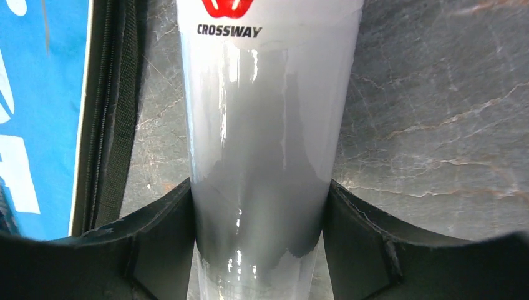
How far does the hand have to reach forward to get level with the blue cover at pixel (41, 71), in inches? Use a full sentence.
The gripper's remaining advance to be level with the blue cover at pixel (41, 71) is 3.7 in.
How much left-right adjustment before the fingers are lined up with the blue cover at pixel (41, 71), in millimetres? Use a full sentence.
The lateral move that lines the hand up with the blue cover at pixel (41, 71) is 167 mm left.
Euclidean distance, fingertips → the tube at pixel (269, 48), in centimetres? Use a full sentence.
Right now, the tube at pixel (269, 48) is 8.9 cm from the gripper tips.
